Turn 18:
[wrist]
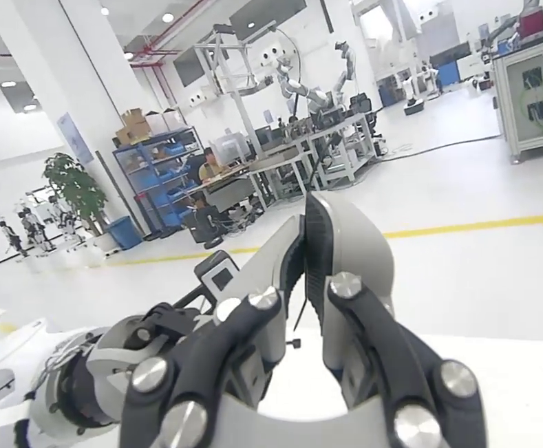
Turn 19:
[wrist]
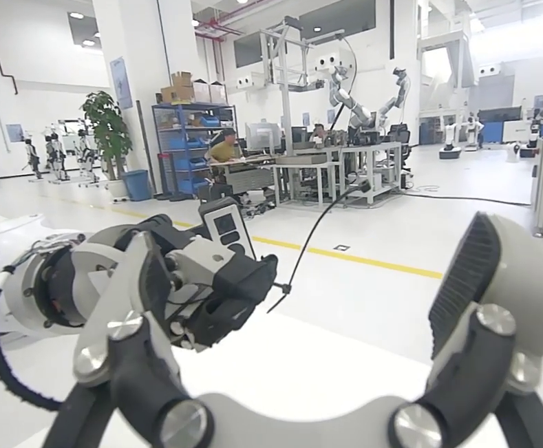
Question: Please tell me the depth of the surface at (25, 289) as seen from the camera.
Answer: roughly 0.7 feet

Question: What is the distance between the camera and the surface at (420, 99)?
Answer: roughly 19.2 feet

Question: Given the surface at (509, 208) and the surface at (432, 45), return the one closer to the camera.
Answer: the surface at (509, 208)

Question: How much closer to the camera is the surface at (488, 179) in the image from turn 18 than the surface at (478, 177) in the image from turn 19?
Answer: 6.8 feet

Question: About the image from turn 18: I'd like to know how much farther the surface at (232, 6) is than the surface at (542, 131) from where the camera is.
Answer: roughly 13.4 feet

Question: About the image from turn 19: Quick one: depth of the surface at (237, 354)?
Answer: roughly 1.8 feet

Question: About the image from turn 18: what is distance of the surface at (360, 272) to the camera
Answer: roughly 0.3 feet

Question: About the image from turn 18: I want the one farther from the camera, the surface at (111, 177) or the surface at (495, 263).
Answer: the surface at (111, 177)

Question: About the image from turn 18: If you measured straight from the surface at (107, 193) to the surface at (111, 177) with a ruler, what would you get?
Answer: roughly 1.3 feet

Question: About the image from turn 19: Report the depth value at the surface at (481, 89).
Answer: roughly 18.5 feet

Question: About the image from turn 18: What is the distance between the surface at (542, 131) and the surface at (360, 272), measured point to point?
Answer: roughly 11.0 feet

